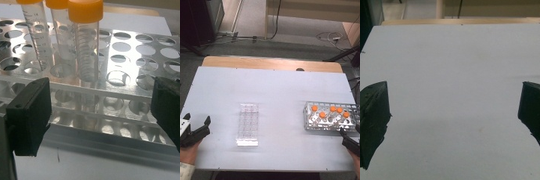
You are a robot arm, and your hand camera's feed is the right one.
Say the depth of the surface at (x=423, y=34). 0.346 metres.
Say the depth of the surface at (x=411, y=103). 0.196 metres.
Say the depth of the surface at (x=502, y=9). 1.552 metres.
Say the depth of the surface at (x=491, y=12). 1.565 metres.
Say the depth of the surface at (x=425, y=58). 0.275 metres.
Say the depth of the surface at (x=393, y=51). 0.286 metres.
